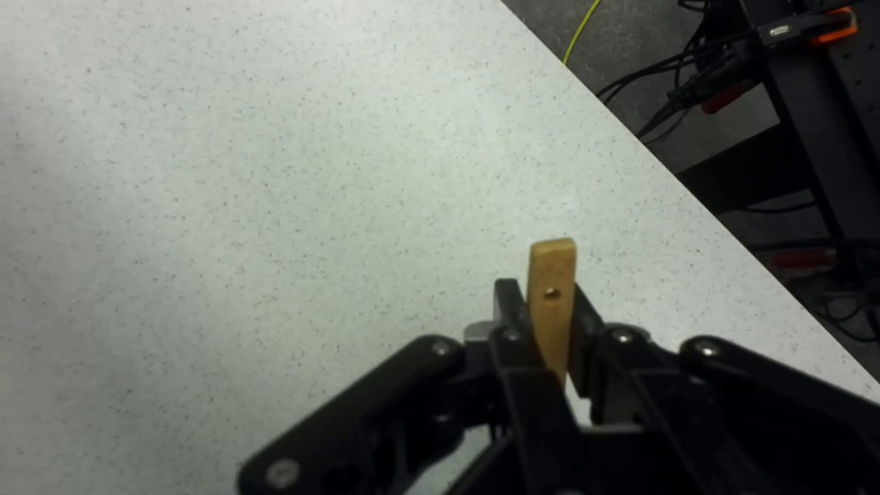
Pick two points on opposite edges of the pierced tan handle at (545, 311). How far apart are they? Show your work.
True size: about 1.2 cm
Edges: (530, 310), (571, 313)
Apparent size = sqrt((571 - 530)^2 + (313 - 310)^2) = 41 px
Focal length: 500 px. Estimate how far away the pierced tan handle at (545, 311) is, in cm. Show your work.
Depth = focal length * true size / apparent size = 500 * 1.2 / 41 = 14.6 cm
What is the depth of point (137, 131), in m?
0.301
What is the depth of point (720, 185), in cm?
69.8
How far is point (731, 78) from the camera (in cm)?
49.1
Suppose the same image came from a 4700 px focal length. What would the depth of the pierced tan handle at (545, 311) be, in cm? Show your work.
Depth = focal length * true size / apparent size = 4700 * 1.2 / 41 = 137.6 cm
